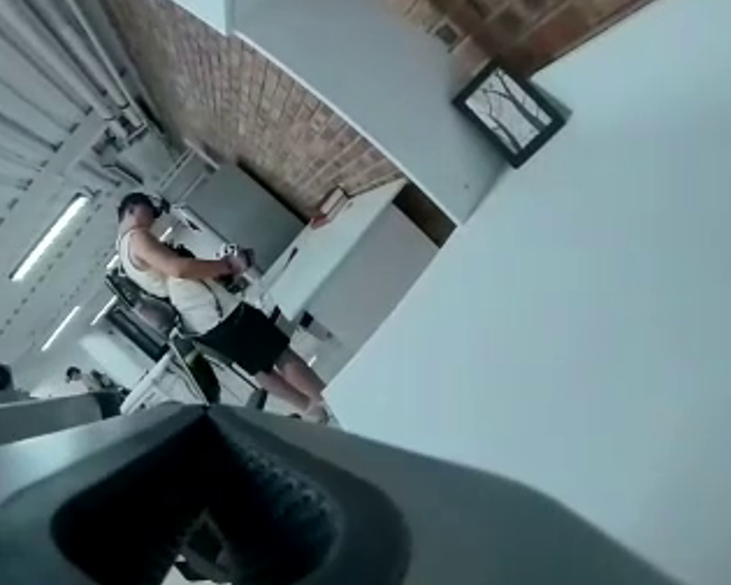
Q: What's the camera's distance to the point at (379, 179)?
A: About 1.42 meters
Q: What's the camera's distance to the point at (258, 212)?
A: About 2.52 meters
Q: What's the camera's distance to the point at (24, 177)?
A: About 2.02 meters
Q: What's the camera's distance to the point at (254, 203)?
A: About 2.51 meters
